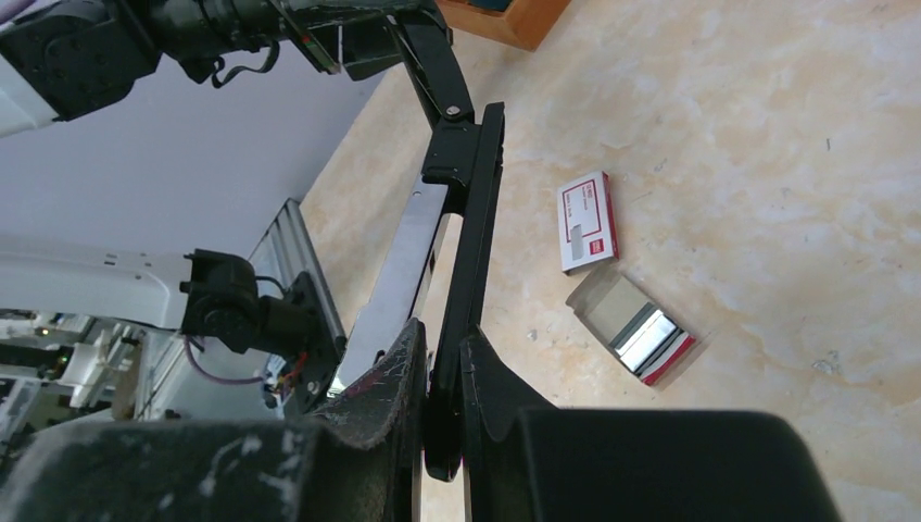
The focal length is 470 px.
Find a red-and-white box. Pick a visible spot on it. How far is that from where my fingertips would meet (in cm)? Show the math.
Where the fingertips would meet: at (448, 329), depth ≈ 14.9 cm
Red-and-white box: at (583, 196), depth ≈ 33.6 cm
Ahead = object depth - fingertip depth = 33.6 - 14.9 = 18.7 cm
Right of the fingertips ≈ 9.2 cm
Down from the fingertips ≈ -6.9 cm
Straight-line distance = √(ahead² + right² + down²) = √(18.7² + 9.2² + (-6.9)²) = 22.0 cm
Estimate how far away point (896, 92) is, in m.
0.235
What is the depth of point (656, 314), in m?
0.274
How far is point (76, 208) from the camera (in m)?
0.664
